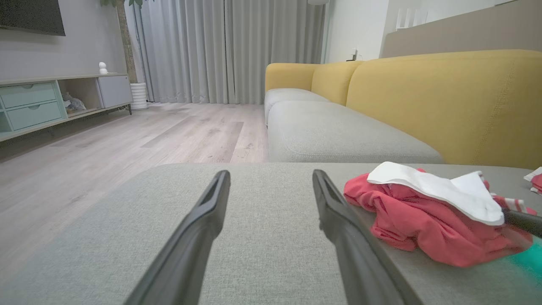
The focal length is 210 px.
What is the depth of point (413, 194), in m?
0.219
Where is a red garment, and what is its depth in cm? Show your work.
Pixel: (420, 221)
Endpoints: (425, 251), (443, 201)
Apparent size = √((443 − 425)² + (251 − 201)²) = 53 px
True size ≈ 5.5 cm
Distance = focal length × true size ÷ apparent size = 210 × 5.5 ÷ 53 = 21.8 cm
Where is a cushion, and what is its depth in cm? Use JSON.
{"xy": [319, 131], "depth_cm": 76.3}
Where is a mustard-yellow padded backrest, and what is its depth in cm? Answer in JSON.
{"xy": [460, 98], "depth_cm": 66.6}
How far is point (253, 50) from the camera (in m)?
3.320
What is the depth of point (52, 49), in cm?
179.4
